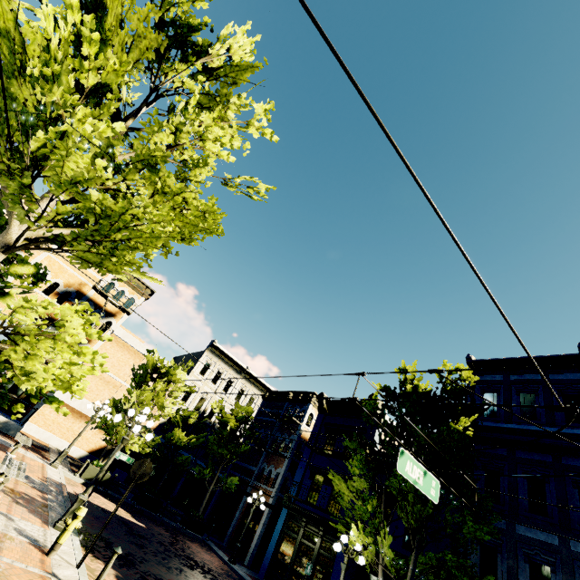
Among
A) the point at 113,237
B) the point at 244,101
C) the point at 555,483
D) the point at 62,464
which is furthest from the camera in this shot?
the point at 62,464

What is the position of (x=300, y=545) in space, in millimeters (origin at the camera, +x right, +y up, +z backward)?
(602, -14735, -16750)

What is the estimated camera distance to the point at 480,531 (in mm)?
9469

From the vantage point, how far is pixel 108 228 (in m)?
4.73

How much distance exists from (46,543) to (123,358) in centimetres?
1968

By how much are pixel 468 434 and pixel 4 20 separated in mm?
15471

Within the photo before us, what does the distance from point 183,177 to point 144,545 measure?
14412 mm

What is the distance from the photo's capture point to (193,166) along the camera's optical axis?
16.9 feet

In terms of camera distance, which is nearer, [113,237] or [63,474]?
[113,237]

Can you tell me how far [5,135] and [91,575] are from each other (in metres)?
9.94

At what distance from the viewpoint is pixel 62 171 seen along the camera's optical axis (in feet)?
13.7

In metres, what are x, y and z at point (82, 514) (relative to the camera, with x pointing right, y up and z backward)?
(-5.15, -5.56, -7.18)

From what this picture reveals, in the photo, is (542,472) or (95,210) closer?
(95,210)

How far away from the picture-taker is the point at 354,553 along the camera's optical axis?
11133 millimetres

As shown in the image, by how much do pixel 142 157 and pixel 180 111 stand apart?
1.28m

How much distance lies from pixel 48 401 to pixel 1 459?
460 inches

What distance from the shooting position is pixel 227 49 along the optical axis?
19.8ft

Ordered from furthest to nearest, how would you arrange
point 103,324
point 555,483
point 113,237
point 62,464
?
1. point 103,324
2. point 62,464
3. point 555,483
4. point 113,237

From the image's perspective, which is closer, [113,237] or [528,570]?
[113,237]

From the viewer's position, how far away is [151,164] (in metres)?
4.88

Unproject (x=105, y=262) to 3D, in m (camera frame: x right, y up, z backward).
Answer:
(-3.34, 0.50, -5.25)

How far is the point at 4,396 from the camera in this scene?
427cm

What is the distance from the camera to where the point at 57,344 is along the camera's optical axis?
4.19m
